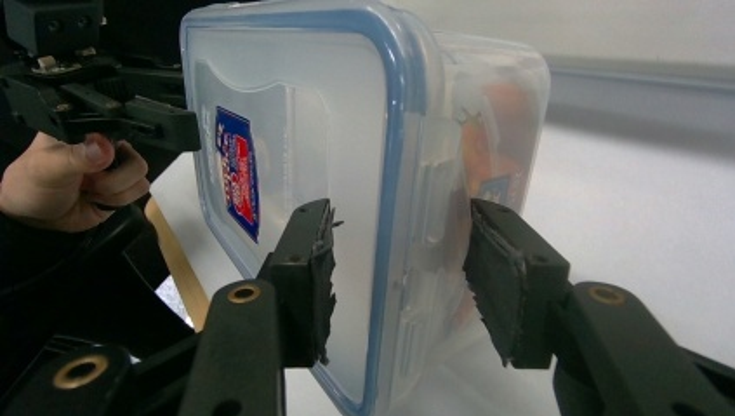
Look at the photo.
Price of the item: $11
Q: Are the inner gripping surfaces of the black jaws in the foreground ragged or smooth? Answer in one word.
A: Ragged
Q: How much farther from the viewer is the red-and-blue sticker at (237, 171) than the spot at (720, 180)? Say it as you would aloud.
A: Five centimetres.
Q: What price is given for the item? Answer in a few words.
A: $11
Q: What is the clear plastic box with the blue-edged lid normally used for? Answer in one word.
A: Storage
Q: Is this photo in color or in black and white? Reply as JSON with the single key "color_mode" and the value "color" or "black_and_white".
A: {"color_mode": "color"}
